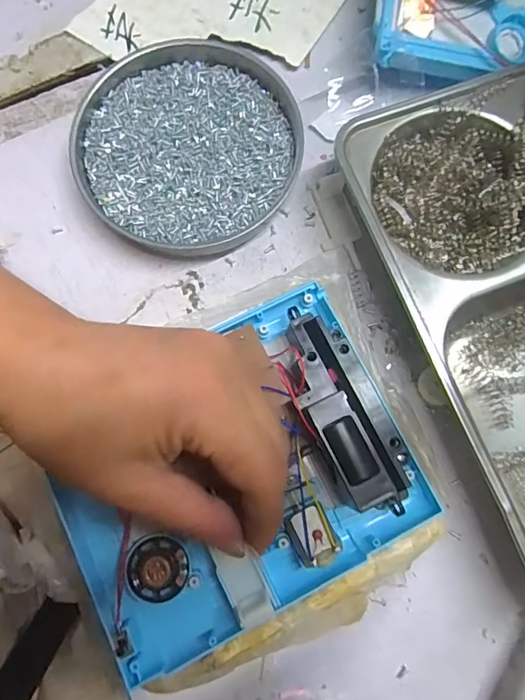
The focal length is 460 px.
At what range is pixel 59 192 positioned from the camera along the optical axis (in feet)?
0.973

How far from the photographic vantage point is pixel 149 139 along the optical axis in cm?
29.3

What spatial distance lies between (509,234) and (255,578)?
221 millimetres

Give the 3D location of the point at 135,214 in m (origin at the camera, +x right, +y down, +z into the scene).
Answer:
(-0.078, -0.083, 0.284)

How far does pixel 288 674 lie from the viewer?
24.5cm

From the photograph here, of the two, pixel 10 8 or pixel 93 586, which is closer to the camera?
pixel 93 586

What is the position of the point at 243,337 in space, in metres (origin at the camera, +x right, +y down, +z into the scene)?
(-0.010, -0.006, 0.239)

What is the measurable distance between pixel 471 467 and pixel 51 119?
1.128 feet

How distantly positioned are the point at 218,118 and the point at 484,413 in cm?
24.4

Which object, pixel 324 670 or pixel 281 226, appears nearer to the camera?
pixel 324 670

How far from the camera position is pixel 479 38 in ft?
0.978

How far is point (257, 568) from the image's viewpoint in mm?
217

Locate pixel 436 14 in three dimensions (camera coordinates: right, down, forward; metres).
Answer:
(0.109, -0.211, 0.290)

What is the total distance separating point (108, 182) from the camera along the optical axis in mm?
286

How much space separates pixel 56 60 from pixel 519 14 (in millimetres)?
305

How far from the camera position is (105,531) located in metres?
0.224

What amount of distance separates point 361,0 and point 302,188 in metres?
0.145

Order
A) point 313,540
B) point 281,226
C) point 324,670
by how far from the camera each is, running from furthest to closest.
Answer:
point 281,226
point 324,670
point 313,540

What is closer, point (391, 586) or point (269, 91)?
point (391, 586)

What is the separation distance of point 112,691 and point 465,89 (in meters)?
0.421

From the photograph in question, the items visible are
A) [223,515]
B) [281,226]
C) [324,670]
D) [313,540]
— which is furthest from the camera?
[281,226]

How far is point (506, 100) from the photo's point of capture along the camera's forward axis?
268 millimetres

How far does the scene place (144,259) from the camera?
288mm
